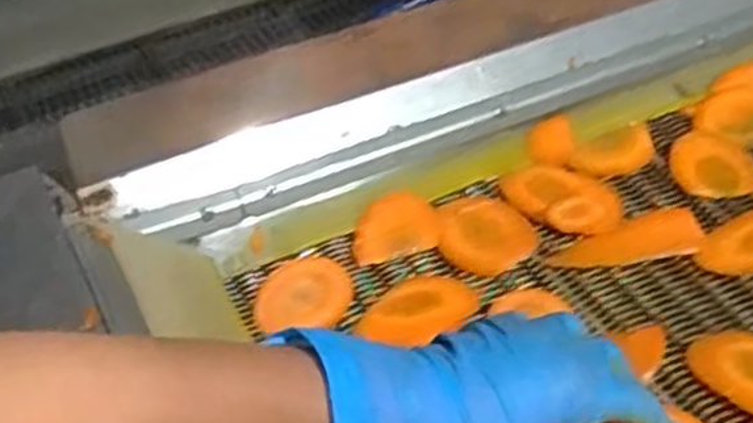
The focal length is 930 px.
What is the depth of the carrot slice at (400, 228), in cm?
56.9
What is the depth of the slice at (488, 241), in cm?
55.5
